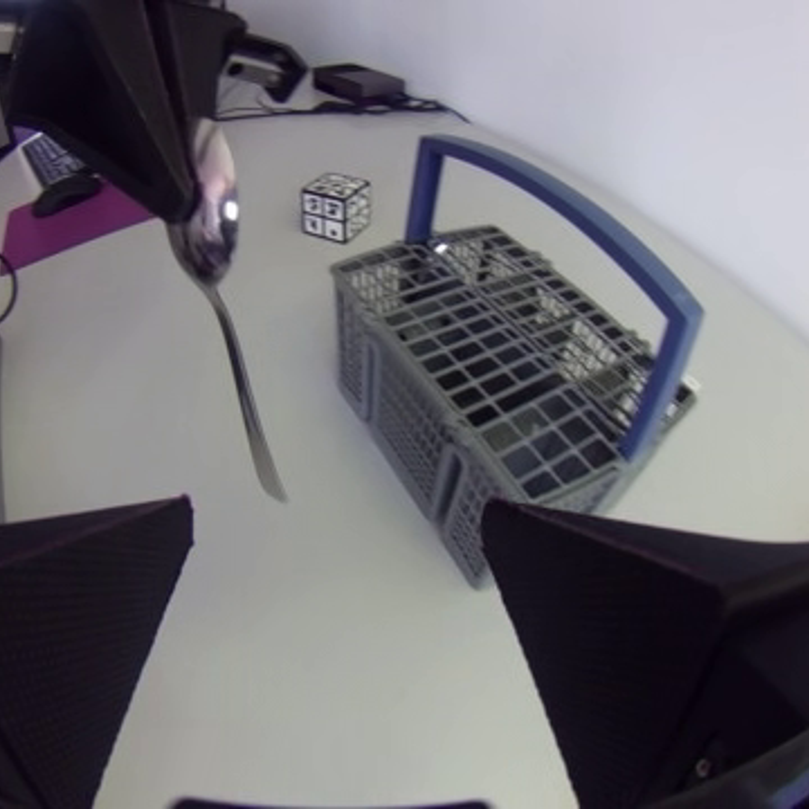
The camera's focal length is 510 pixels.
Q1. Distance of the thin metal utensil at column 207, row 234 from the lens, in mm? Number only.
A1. 110

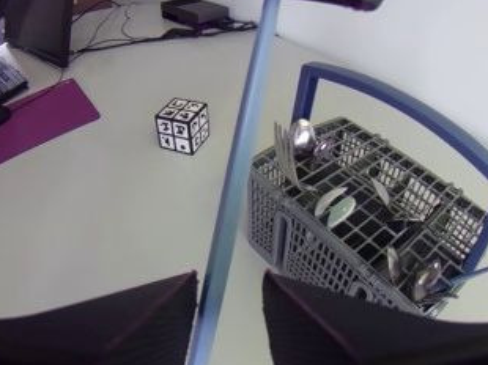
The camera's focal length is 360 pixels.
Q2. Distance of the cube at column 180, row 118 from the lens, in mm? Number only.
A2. 515

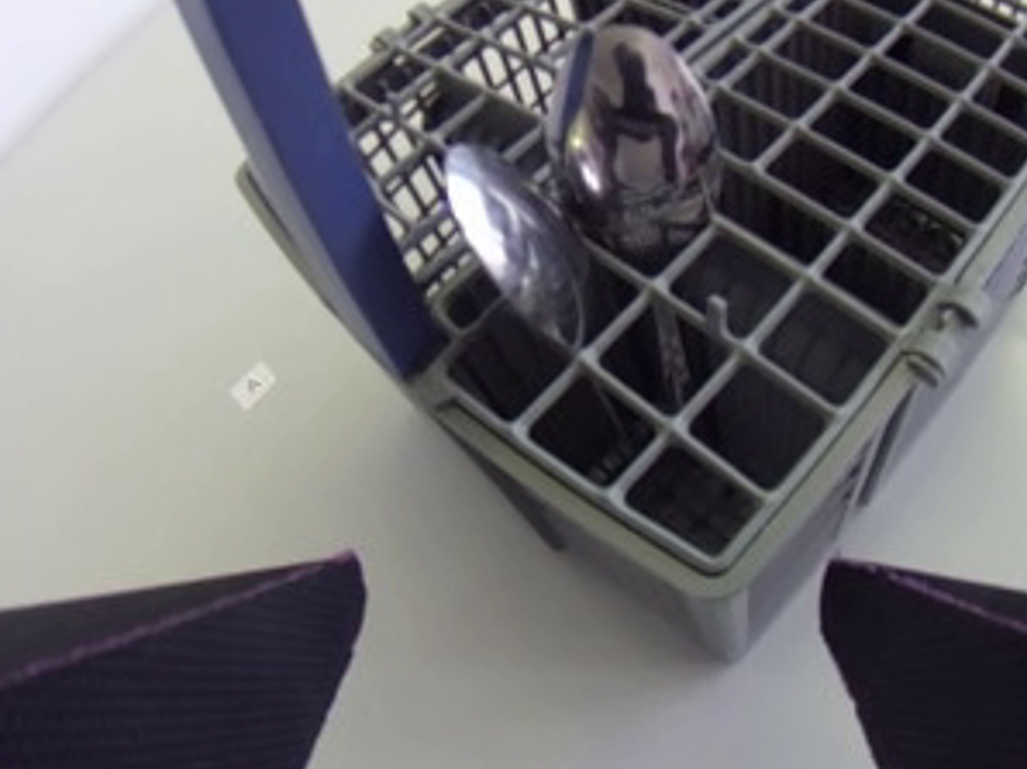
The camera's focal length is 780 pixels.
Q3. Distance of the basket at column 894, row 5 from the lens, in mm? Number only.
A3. 160

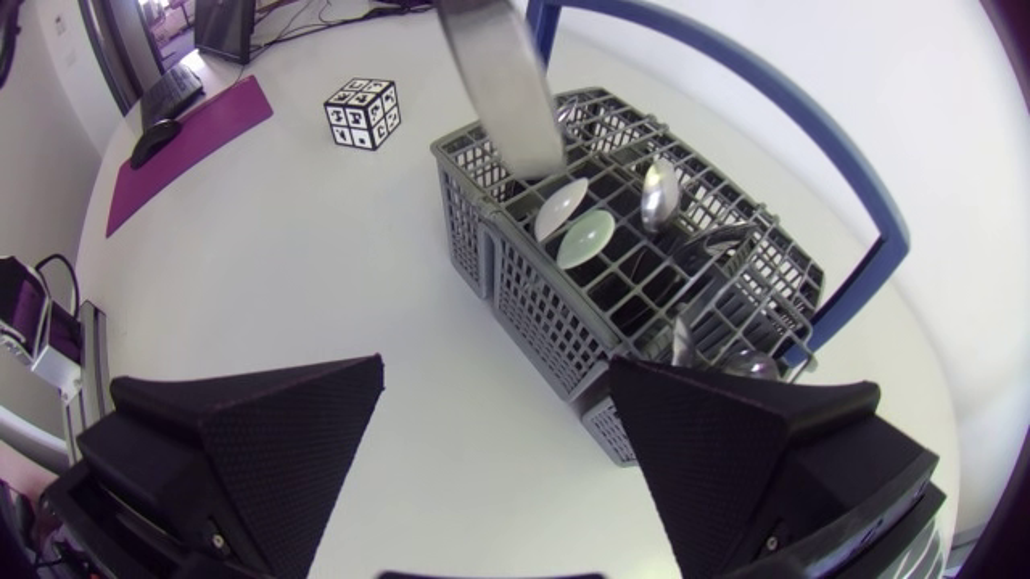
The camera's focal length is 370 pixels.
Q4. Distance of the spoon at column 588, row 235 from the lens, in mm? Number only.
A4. 124

